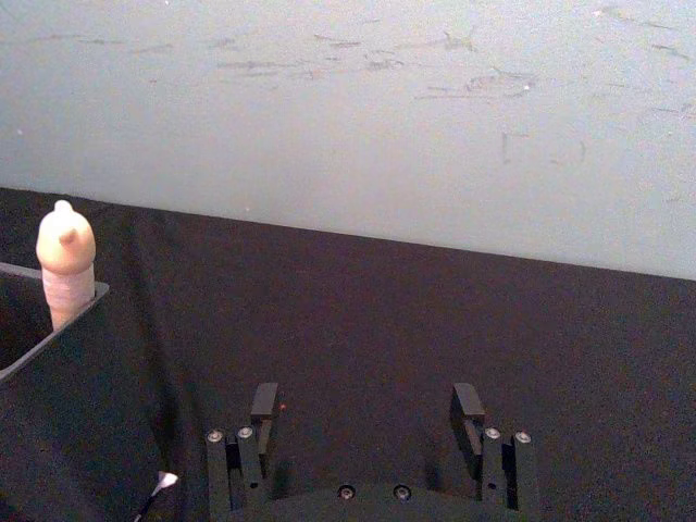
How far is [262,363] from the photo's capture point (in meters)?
0.29

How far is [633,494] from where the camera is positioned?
0.724ft

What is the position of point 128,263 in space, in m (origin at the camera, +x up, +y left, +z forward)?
(-0.002, 0.202, 0.398)

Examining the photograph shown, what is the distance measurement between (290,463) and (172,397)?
91 millimetres

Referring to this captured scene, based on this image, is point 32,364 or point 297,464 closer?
point 32,364

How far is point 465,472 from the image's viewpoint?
0.758 feet

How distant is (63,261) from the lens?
0.14 metres

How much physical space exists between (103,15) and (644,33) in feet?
1.48

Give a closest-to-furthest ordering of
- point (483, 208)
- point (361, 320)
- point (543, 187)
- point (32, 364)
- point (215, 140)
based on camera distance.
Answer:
point (32, 364)
point (361, 320)
point (543, 187)
point (483, 208)
point (215, 140)

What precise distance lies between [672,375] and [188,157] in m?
0.46

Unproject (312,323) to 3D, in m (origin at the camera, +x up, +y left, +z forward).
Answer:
(-0.048, 0.025, 0.329)

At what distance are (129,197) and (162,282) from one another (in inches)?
7.45

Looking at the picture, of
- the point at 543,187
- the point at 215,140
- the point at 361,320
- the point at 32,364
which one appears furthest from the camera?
the point at 215,140

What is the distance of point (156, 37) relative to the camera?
1.288 ft

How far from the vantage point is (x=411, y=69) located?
0.35 m

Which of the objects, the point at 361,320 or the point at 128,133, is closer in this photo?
the point at 361,320

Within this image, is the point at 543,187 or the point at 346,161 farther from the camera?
the point at 346,161

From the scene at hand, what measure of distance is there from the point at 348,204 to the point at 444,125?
0.400ft

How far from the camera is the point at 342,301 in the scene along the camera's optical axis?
1.155 ft

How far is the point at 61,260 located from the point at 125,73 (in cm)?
35.8

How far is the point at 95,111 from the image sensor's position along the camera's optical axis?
45.3 cm

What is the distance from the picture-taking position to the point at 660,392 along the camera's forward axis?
274mm

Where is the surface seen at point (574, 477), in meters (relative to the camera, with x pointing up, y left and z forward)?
(-0.116, -0.123, 0.227)
